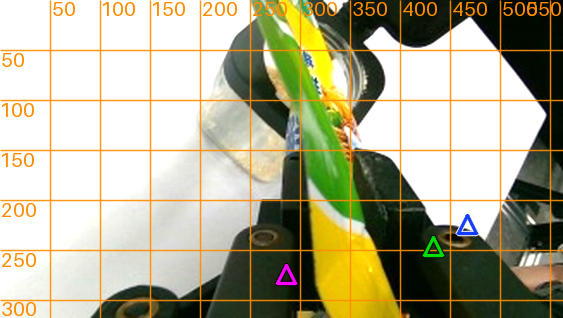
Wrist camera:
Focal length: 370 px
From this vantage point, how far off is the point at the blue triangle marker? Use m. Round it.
approximately 0.32 m
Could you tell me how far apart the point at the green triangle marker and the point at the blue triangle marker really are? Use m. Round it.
approximately 0.28 m
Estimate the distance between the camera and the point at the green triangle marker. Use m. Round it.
approximately 0.07 m
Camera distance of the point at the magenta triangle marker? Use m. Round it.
approximately 0.06 m
